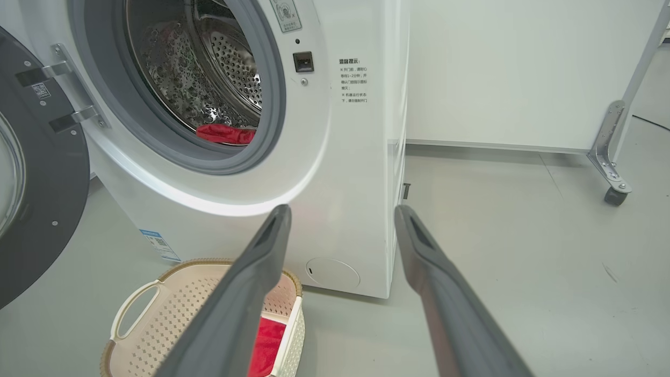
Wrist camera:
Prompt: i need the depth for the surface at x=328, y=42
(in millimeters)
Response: 251 mm

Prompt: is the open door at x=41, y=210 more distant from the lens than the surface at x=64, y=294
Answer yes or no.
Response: No

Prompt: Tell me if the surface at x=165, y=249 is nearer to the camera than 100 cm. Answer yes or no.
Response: Yes

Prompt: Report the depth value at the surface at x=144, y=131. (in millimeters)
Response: 412 mm

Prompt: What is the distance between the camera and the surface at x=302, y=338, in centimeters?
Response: 44.3 cm

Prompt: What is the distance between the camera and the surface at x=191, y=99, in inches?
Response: 24.1 in

